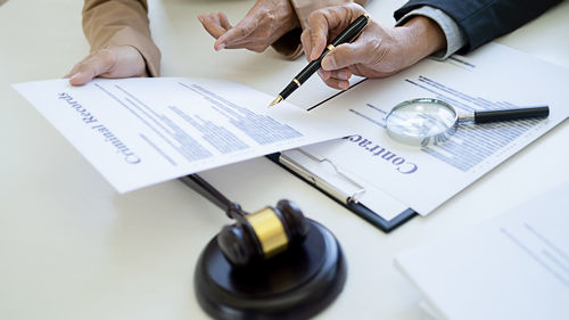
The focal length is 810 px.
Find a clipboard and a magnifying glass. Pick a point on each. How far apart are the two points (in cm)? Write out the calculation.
Clipboard: at (338, 190), depth: about 71.9 cm
Magnifying glass: at (443, 120), depth: about 78.2 cm
Offset across the image: about 12.5 cm
Depth offset = 78.2 - 71.9 = 6.3 cm
Distance = sqrt(offset across the image^2 + depth offset^2) = sqrt(12.5^2 + 6.3^2) = 14.0 cm
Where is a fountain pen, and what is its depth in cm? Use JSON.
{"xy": [316, 63], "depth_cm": 84.3}
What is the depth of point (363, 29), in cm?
86.4
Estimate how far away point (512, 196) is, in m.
0.702
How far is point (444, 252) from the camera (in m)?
0.625
